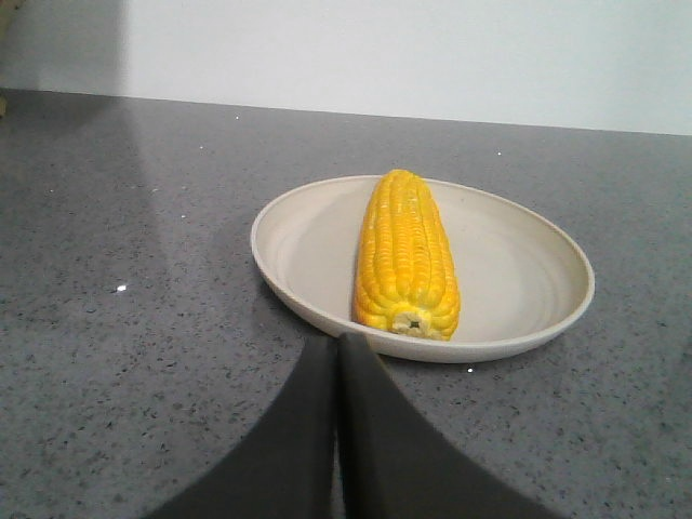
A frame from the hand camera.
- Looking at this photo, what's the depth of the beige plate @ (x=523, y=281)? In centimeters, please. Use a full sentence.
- In this image, the depth of the beige plate @ (x=523, y=281) is roughly 32.1 cm.
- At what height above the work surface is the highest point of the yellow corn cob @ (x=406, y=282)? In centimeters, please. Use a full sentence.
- The top of the yellow corn cob @ (x=406, y=282) is 5.2 cm above the work surface.
